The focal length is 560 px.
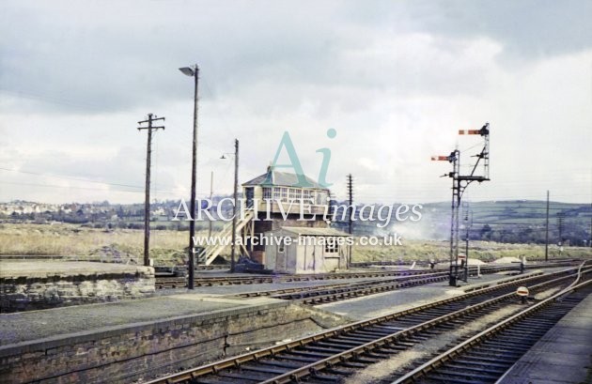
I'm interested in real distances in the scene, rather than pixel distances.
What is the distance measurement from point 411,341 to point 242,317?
451 centimetres

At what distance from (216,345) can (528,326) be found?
10.8m

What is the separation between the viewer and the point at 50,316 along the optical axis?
12.2m

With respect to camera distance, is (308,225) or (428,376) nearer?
(428,376)

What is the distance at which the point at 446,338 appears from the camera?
15.5 metres

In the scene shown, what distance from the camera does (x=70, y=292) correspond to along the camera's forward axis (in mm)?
14867

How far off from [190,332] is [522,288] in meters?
17.9

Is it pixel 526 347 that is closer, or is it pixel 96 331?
pixel 96 331

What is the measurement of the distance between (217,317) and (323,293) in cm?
1283

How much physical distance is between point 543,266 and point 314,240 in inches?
1179

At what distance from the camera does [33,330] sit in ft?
34.2

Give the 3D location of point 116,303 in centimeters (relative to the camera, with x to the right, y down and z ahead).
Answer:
(-478, 298, 1505)

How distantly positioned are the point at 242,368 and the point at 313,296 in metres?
12.7

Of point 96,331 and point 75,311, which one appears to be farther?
point 75,311

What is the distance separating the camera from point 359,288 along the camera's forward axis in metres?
27.6

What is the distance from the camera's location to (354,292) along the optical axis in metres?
25.2

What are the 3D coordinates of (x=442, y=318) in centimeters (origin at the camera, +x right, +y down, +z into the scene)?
(468, 407, 1808)

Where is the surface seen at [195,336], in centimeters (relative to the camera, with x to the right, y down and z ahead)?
(-212, 307, 1196)

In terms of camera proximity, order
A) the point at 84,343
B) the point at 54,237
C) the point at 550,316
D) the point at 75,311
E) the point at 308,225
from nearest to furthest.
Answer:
the point at 84,343 < the point at 75,311 < the point at 550,316 < the point at 308,225 < the point at 54,237

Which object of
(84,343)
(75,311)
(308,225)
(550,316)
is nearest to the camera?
(84,343)

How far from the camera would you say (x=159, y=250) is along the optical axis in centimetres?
4784

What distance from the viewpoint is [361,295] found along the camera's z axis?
25094mm

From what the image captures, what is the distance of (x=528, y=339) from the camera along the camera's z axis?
15625 millimetres
